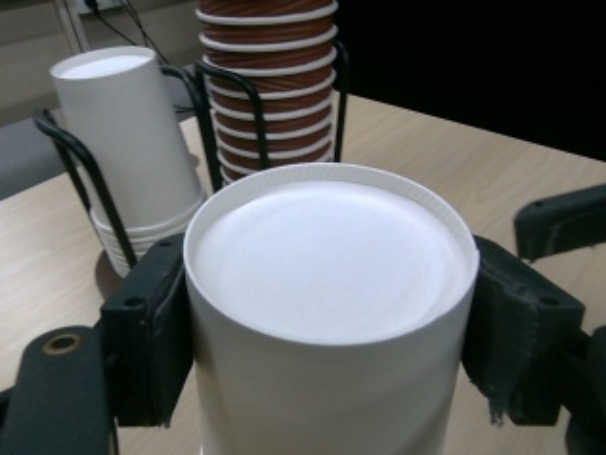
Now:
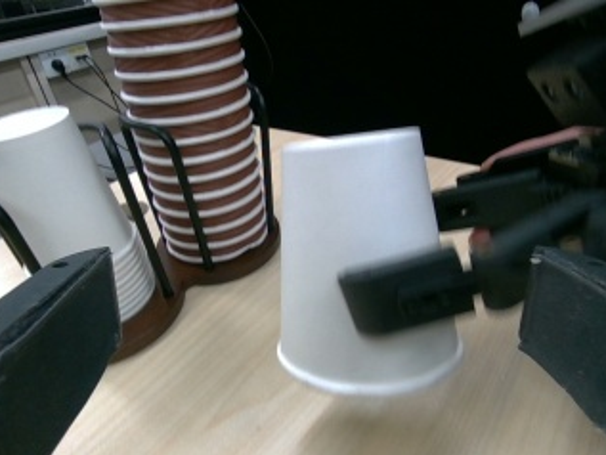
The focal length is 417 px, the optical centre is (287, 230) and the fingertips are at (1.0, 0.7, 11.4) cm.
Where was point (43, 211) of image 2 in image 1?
[123, 157]
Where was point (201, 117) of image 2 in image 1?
[287, 71]
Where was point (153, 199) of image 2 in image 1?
[218, 153]
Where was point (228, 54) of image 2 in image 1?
[322, 4]
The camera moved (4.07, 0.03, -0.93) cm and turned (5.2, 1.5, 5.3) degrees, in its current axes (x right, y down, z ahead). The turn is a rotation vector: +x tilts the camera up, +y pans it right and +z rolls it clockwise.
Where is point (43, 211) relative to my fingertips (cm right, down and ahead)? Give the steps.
Match in image 1: (123, 157)
Lens distortion: small
Without the rotation = (123, 157) rotated by (-5.2, -1.5, -5.3) degrees = (108, 211)
Disparity in x = 108 - 43 = 65 px
Pixels from centre = 108 - 287 = -179 px
Depth = (focal length * move right - pixels from centre * move ahead) / disparity = (417 * 4.07 - (-179) * (-0.93)) / 65 = (1697.19 - 166.47) / 65 = 1530.72 / 65 = 23.5 cm
Right of the camera ≈ -13.9 cm
Down from the camera ≈ -1.1 cm
Offset = (right, down, depth) - fingertips = (-13.9, -1.1, 23.5) - (1.0, 0.7, 11.4) = (-14.9, -1.8, 12.1) cm
Between the fingers? no
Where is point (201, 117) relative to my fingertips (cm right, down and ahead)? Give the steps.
Match in image 1: (287, 71)
Lens distortion: small
Without the rotation = (287, 71) rotated by (-5.2, -1.5, -5.3) degrees = (264, 114)
Disparity in x = 264 - 201 = 63 px
Pixels from centre = 264 - 287 = -23 px
Depth = (focal length * move right - pixels from centre * move ahead) / disparity = (417 * 4.07 - (-23) * (-0.93)) / 63 = (1697.19 - 21.39) / 63 = 1675.8 / 63 = 26.6 cm
Right of the camera = (x - centre x) * depth / focal length = (201 - 287) * 26.6 / 417 = -5.5 cm
Down from the camera = (y - centre y) * depth / focal length = (117 - 230) * 26.6 / 417 = -7.2 cm
Offset = (right, down, depth) - fingertips = (-5.5, -7.2, 26.6) - (1.0, 0.7, 11.4) = (-6.5, -7.9, 15.2) cm
Between the fingers? no
